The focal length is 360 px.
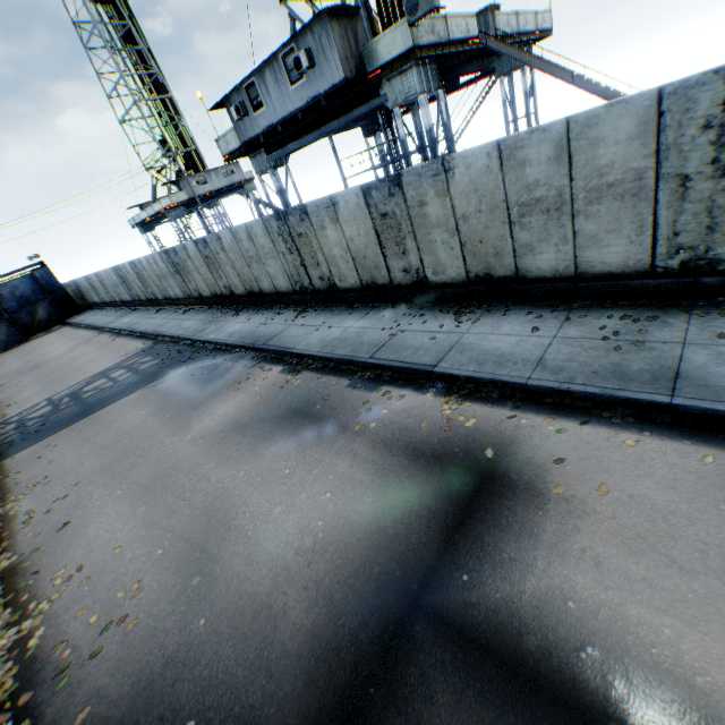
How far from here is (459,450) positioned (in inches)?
219

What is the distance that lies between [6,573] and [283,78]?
16.1 meters

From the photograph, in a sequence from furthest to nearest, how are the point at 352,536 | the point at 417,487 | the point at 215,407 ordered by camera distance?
1. the point at 215,407
2. the point at 417,487
3. the point at 352,536

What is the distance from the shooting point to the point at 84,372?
17781 millimetres

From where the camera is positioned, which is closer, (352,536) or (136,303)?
(352,536)

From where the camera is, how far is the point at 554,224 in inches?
283

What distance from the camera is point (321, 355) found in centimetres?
973

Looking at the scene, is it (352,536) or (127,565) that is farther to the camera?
(127,565)

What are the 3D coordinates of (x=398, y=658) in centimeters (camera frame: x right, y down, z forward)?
(35, 292, 357)

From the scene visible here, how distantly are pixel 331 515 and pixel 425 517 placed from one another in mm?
1410

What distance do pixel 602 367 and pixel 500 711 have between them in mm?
4762

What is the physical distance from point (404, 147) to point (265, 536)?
13523 mm

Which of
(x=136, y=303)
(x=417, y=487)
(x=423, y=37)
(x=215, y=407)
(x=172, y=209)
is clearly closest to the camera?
(x=417, y=487)

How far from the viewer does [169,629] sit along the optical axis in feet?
15.3

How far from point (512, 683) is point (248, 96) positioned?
62.1 feet

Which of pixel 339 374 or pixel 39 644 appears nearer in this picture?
pixel 39 644

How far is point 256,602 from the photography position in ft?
15.0

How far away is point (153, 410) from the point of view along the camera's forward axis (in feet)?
35.6

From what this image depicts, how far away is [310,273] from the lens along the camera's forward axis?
1290cm

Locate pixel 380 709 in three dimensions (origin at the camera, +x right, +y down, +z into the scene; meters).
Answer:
(0.16, 3.15, 3.29)

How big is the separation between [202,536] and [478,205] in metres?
8.31

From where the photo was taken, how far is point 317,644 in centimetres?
393

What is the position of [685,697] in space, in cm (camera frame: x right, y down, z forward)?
(246, 254, 276)
